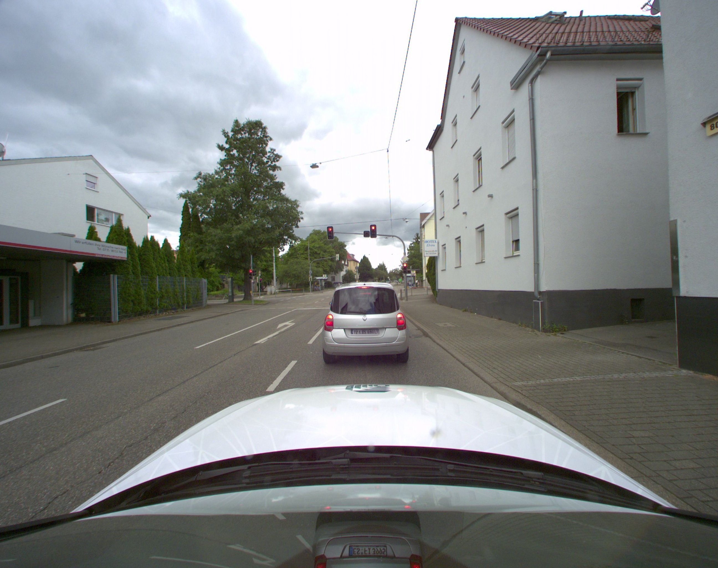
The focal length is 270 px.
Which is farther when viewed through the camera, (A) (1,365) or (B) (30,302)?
(B) (30,302)

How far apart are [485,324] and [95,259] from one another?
53.6 ft

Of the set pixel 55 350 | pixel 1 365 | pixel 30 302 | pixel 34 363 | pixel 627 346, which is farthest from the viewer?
pixel 30 302

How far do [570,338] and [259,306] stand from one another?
20401mm

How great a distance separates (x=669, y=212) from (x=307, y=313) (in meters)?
13.0

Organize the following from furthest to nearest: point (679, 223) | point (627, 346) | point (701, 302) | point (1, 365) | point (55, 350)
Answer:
point (55, 350)
point (1, 365)
point (627, 346)
point (679, 223)
point (701, 302)

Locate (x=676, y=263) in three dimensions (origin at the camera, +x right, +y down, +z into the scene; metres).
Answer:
(4.62, -0.28, 3.98)

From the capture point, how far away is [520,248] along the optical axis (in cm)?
797

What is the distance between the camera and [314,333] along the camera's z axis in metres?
8.35

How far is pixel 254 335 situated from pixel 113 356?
330 centimetres

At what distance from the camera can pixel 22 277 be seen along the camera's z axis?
11235mm

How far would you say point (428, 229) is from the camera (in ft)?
131

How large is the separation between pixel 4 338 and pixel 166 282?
716 cm

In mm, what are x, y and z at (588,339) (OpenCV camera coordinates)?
(4895, 1238, 5864)

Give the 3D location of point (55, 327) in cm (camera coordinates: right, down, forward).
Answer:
(-1271, 183, 1107)

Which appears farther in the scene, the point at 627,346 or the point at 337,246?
the point at 337,246

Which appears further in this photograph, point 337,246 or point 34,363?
point 337,246

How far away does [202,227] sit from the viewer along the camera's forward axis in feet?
87.9

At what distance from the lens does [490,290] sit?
989cm

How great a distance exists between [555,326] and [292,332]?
7374mm

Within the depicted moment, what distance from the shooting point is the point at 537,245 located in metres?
7.13

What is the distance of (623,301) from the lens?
6966mm

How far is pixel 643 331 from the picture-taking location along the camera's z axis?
6.06m
